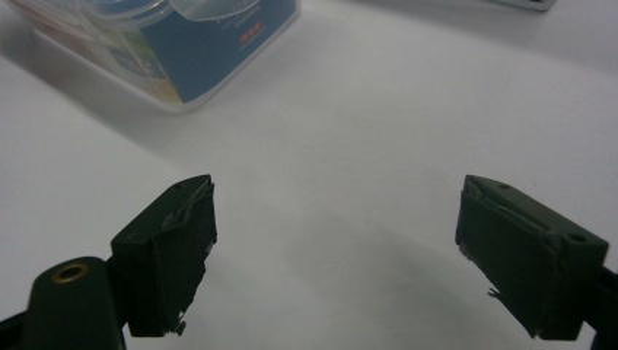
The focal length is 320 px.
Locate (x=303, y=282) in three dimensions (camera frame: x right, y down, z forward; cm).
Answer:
(-0.2, 4.2, 12.5)

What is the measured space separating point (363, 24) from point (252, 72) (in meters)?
0.08

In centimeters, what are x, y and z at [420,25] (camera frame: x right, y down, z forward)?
(6.8, -9.1, 19.2)

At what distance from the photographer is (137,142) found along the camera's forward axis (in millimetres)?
167

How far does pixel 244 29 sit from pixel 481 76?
0.423ft

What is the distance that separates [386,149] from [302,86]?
60 millimetres

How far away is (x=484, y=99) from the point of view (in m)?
0.16

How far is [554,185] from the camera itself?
5.30 inches

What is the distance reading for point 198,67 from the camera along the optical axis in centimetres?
15.8

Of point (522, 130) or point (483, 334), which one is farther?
point (522, 130)

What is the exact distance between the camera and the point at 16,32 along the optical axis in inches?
8.93

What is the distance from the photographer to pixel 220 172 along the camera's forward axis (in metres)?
0.15

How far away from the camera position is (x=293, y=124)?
16.3cm

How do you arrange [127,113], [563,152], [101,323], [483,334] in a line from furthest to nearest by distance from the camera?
1. [127,113]
2. [563,152]
3. [483,334]
4. [101,323]

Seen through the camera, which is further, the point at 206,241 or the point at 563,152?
the point at 563,152

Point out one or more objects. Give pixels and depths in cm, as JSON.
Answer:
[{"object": "container", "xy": [166, 44], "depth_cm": 13.5}]

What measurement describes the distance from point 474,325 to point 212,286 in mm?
99

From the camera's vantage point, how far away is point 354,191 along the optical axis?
142mm
